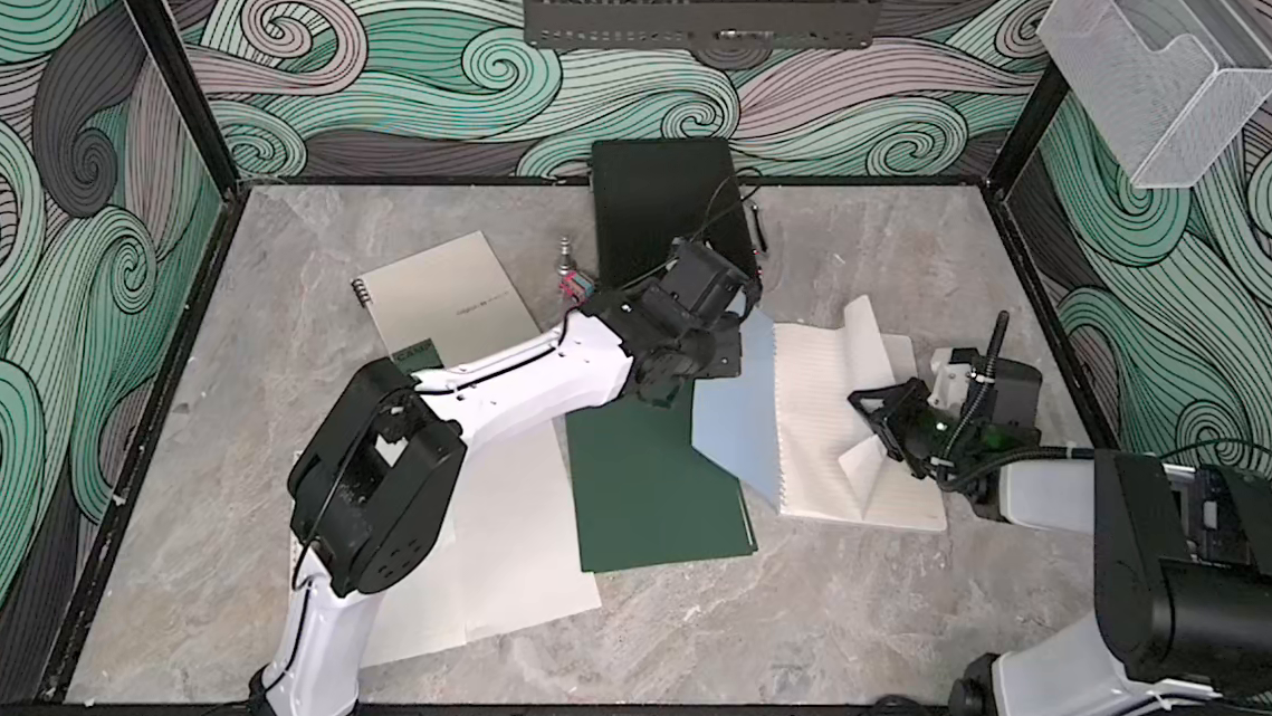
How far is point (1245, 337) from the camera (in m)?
0.830
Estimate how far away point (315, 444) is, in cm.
53.7
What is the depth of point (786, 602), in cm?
84.5
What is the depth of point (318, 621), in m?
0.561
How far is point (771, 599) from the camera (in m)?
0.847
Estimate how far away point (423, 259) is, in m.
1.136
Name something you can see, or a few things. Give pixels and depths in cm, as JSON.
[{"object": "black case", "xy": [650, 193], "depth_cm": 116.6}]
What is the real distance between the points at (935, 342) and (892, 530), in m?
0.274
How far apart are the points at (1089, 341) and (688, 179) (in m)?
0.574
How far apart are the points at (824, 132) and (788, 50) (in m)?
0.166
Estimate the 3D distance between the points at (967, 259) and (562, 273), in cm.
57.5
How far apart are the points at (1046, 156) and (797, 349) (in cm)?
49.0
